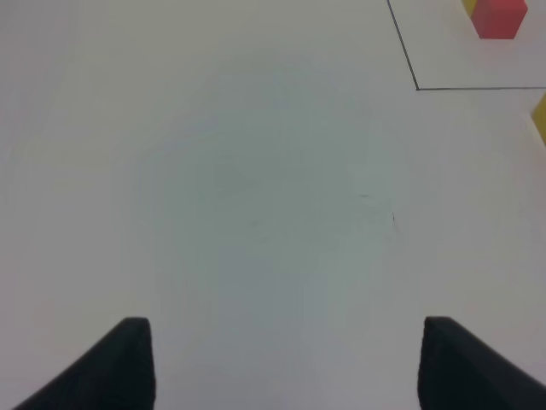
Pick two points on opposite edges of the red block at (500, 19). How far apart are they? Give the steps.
Real span ≈ 5.1 cm
Edges: (472, 19), (522, 19)
Apparent span = 522 − 472 = 50 px
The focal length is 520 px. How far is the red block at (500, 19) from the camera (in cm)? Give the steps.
Distance = focal length × real span ÷ apparent span = 520 × 5.1 ÷ 50 = 53.0 cm
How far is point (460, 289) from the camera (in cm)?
38.5
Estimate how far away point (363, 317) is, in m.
0.369
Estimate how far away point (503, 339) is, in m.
0.363
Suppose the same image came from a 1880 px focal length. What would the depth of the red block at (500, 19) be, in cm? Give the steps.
Distance = focal length × real span ÷ apparent span = 1880 × 5.1 ÷ 50 = 191.8 cm
